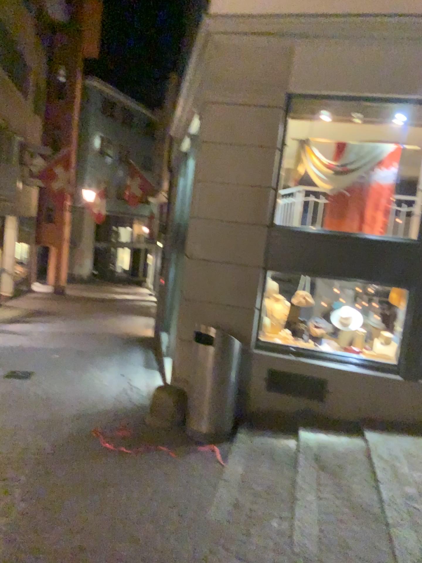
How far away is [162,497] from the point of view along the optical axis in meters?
3.50

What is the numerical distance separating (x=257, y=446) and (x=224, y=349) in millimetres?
989

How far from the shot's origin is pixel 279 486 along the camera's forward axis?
3.71 m

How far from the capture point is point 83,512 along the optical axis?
3236 mm

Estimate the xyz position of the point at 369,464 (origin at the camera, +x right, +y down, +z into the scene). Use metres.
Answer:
(1.40, 1.66, 4.11)

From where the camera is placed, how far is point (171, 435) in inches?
186

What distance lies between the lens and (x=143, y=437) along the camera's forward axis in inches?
183

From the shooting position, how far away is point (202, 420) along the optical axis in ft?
15.5

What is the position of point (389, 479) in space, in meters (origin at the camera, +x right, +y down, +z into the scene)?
(1.45, 1.65, 3.77)

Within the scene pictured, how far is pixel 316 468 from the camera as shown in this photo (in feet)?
13.2

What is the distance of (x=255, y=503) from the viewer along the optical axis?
3.41m

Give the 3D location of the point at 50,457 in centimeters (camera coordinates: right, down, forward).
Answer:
(-141, 161, 412)

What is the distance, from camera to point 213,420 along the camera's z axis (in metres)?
4.73

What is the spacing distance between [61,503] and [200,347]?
2.00 meters
